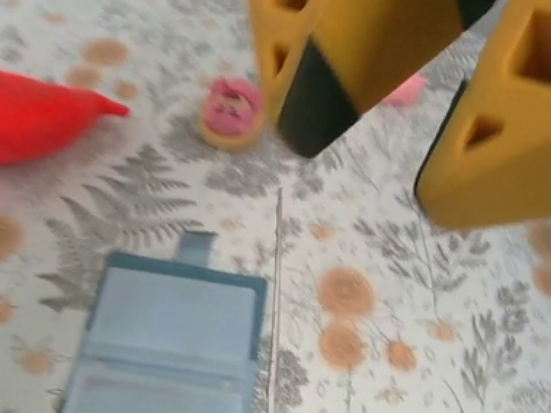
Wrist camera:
the card holder at pixel (157, 390) z-depth: 309 millimetres
farther from viewpoint point (457, 82) vs point (31, 144): Point (457, 82)
point (199, 103) farther than point (330, 358) by: 139 millimetres
the card holder at pixel (157, 390)–point (31, 144) distance: 191 millimetres
point (208, 322) z-depth: 347 millimetres
point (159, 374) range from camera: 316 millimetres
depth reading for point (215, 326): 346 millimetres
point (215, 326) → point (159, 374) length: 47 millimetres
